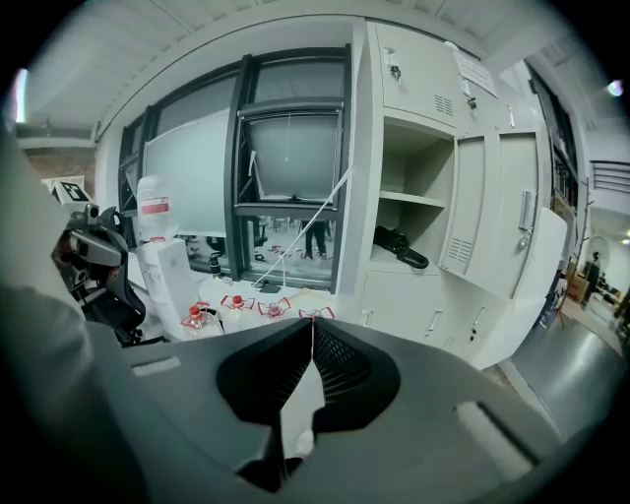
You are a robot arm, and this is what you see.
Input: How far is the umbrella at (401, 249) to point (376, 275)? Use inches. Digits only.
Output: 6
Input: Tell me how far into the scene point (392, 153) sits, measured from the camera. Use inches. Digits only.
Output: 25
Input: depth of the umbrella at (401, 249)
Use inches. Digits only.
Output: 19
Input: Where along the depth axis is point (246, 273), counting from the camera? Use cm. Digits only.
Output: 137
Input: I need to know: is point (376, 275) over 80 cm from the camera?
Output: nope
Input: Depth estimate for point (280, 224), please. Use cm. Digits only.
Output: 132
